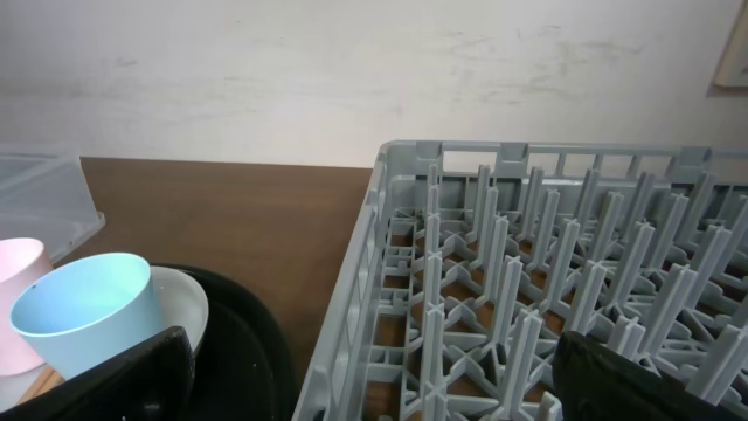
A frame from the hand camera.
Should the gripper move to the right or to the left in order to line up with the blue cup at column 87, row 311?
Left
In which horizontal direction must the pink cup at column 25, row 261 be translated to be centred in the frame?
Right
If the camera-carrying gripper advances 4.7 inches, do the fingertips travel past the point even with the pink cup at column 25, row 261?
No
